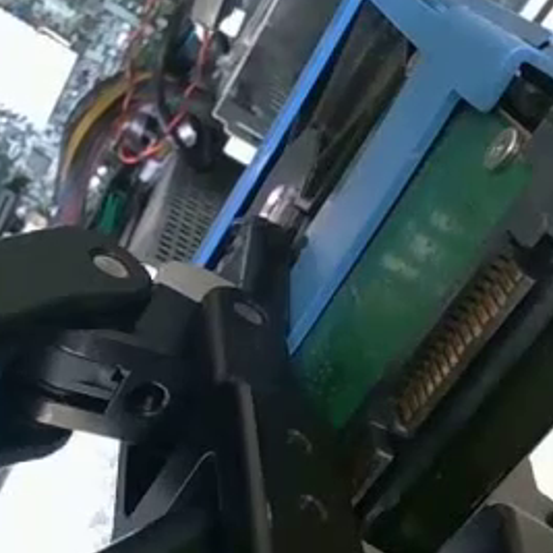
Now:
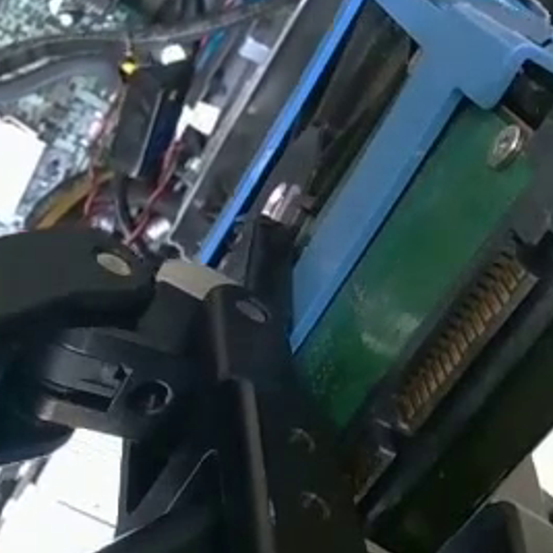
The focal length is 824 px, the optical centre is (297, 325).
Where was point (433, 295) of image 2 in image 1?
on the gripper
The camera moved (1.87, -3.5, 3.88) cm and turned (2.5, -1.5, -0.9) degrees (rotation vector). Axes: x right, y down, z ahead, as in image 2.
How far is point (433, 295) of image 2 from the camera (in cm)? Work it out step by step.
Match in image 1: it moves with the camera, so can't triangulate
Depth ≈ 10.8 cm
